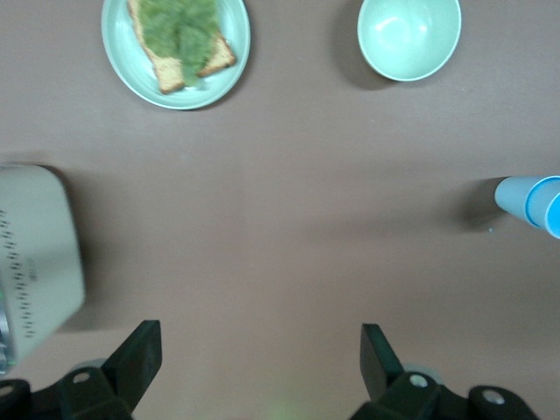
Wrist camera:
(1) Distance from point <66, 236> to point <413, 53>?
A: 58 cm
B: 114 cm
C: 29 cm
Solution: A
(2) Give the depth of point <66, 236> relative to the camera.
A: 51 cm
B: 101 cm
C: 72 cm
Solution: A
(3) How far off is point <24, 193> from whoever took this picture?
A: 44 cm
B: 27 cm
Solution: A
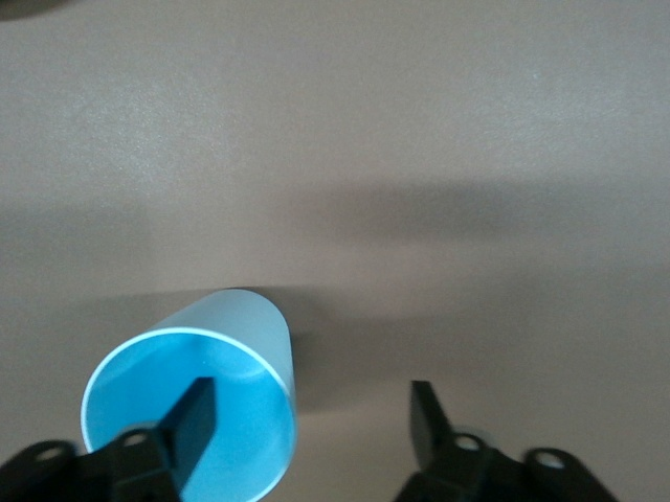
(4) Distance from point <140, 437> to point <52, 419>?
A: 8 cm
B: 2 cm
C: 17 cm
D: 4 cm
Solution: C
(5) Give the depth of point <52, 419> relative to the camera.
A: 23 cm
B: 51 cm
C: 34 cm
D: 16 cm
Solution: A
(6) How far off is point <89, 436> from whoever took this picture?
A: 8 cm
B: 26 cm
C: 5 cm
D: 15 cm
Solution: D
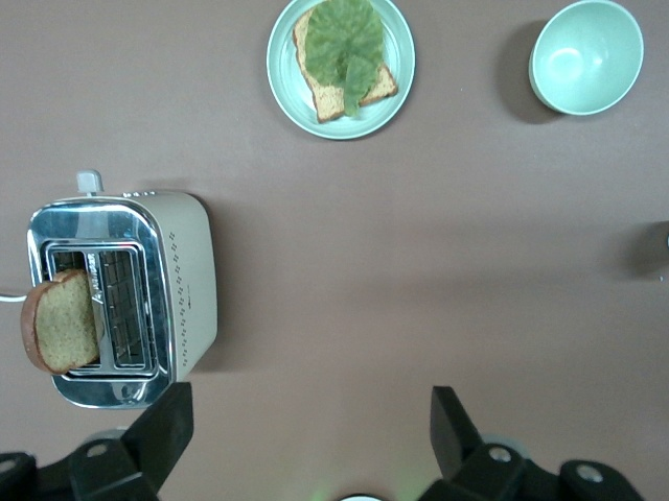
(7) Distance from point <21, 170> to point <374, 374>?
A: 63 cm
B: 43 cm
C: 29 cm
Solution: A
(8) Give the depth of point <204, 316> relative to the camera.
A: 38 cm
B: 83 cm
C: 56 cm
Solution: C
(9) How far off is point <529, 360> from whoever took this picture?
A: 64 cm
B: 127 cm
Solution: A
